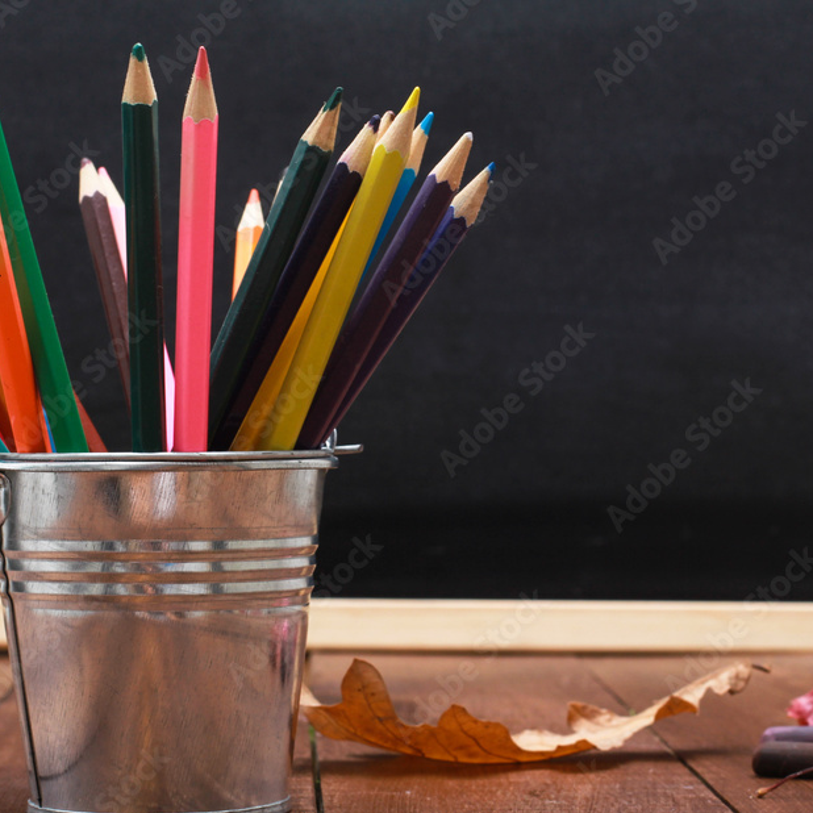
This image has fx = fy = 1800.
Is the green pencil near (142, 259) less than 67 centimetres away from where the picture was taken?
Yes
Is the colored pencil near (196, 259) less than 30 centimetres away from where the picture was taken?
No
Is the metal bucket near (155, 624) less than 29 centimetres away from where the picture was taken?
No
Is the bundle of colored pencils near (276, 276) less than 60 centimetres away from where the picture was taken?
Yes
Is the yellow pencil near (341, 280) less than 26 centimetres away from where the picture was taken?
No
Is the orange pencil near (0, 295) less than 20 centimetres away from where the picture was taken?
No
